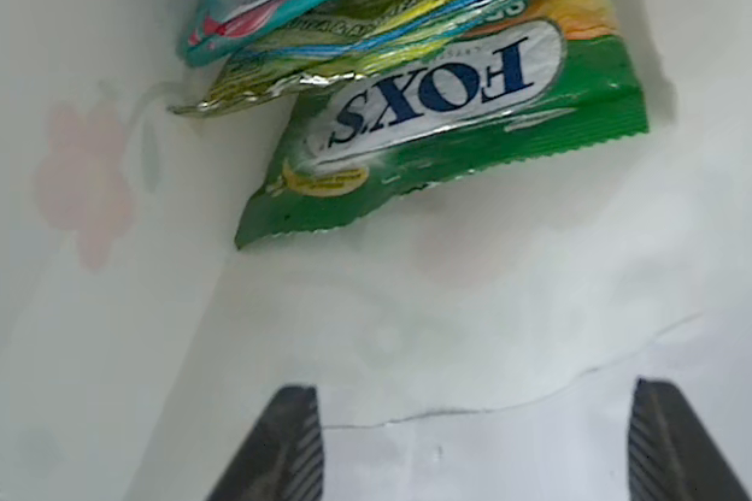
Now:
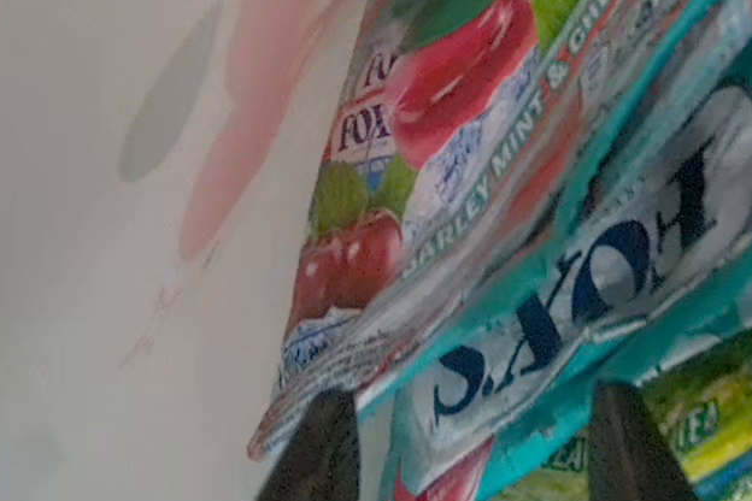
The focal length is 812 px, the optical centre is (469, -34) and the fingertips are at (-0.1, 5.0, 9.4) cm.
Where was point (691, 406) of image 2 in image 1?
out of view
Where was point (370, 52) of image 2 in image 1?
out of view
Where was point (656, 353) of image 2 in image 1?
out of view
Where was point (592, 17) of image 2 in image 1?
out of view
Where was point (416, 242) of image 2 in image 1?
out of view
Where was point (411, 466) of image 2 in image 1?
[221, 7]
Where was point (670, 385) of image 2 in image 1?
out of view
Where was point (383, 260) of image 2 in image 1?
out of view
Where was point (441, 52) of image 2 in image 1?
out of view
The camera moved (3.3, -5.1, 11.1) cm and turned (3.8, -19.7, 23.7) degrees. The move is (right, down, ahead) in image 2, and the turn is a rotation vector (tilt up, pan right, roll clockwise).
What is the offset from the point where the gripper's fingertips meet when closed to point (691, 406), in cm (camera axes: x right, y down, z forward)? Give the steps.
Match in image 1: out of view, so can't triangulate
Depth ≈ 12.6 cm
Right of the camera ≈ 3.5 cm
Down from the camera ≈ 6.4 cm
From the fingertips = (right, down, depth) − fingertips = (3.5, 6.4, 12.6) − (-0.1, 5.0, 9.4) = (3.6, 1.4, 3.2) cm
Between the fingers? no
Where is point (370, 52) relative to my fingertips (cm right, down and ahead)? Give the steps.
Match in image 1: out of view, so can't triangulate
Depth ≈ 18.1 cm
Right of the camera = (x − centre x) × depth ÷ focal length = (370 − 469) × 18.1 ÷ 812 = -2.2 cm
Down from the camera = (y − centre y) × depth ÷ focal length = (52 − (-34)) × 18.1 ÷ 812 = 1.9 cm
From the fingertips = (right, down, depth) − fingertips = (-2.2, 1.9, 18.1) − (-0.1, 5.0, 9.4) = (-2.1, -3.1, 8.7) cm
Between the fingers? no
